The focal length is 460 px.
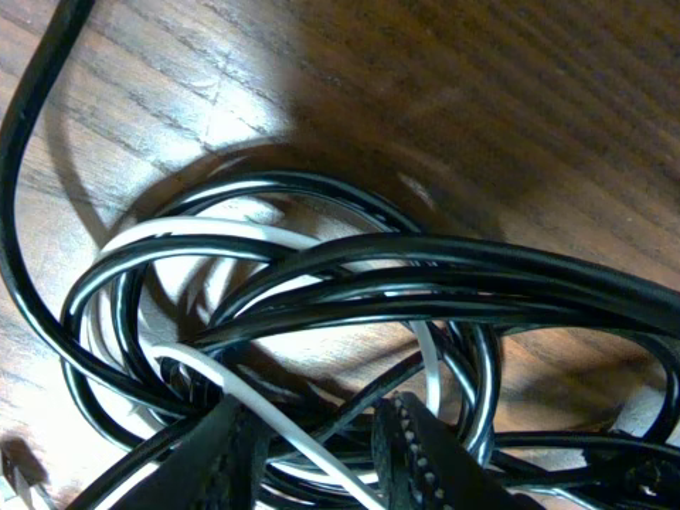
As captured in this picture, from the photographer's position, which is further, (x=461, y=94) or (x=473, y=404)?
(x=473, y=404)

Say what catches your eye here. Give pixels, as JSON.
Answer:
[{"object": "white cable", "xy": [237, 390]}]

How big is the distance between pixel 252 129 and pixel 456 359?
0.227ft

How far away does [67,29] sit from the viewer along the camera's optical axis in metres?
0.081

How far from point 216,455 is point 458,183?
0.231ft

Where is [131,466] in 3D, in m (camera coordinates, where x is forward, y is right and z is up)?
(0.109, -0.051, -0.052)

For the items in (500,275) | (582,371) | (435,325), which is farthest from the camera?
(582,371)

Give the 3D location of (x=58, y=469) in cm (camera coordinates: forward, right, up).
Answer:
(16.2, -10.2, -7.8)

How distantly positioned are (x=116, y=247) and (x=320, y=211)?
1.76 inches

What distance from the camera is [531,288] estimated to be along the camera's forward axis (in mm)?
82

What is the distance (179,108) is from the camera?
0.090 meters

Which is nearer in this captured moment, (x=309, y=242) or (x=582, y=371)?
(x=309, y=242)

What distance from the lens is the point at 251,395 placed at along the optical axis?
0.310ft

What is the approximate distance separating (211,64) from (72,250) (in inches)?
2.31

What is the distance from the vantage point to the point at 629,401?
13.7 cm

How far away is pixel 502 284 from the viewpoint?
0.083m

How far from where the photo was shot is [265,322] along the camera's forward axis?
91 millimetres

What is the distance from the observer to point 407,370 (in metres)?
0.118
